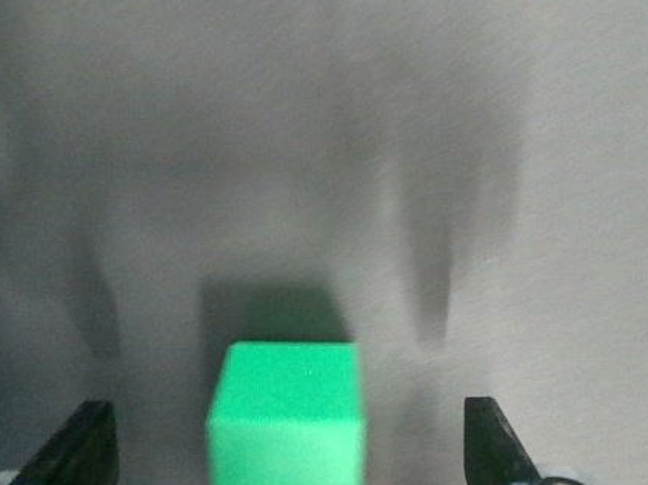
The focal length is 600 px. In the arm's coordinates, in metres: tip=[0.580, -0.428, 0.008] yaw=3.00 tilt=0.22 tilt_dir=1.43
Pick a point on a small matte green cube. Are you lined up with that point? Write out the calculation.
Small matte green cube: pixel (285, 425)
Where the gripper would land: (292, 438)
Offset right in the image ≈ 0.001 m
Offset up in the image ≈ 0.022 m
Image right, in the arm's axes = (cos(yaw), sin(yaw)) = (cos(3.00), sin(3.00)) = (-0.990, 0.141)
Image up, in the arm's axes = (-sin(yaw), cos(yaw)) = (-0.141, -0.990)
Move = offset right × image right + offset up × image up = 0.001 × (-0.990, 0.141) + 0.022 × (-0.141, -0.990) = (-0.004, -0.022) m
Target = tip + move = (0.580, -0.428) + (-0.004, -0.022) = (0.576, -0.450) m
Length of the move = √((-0.004)² + (-0.022)²) = 0.022 m
Lined up (within 0.02 m)? 0.022 ≥ 0.02, so no
